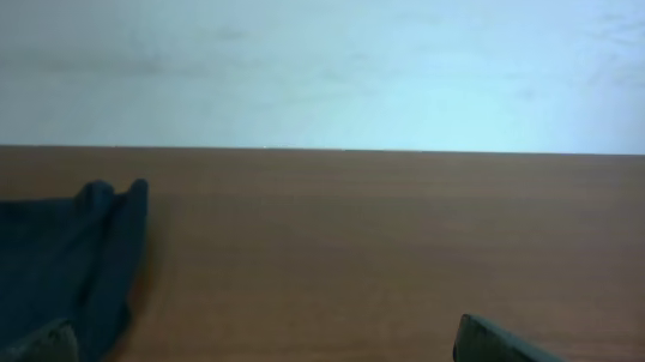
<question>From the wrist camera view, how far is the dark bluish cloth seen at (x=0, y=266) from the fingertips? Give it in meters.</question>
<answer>Approximately 0.309 m.</answer>
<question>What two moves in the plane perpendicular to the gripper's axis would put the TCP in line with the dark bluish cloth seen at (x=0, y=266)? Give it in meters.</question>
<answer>Left by 0.219 m, down by 0.115 m.</answer>
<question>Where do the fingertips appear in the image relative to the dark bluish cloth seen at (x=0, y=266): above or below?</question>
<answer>Below.</answer>
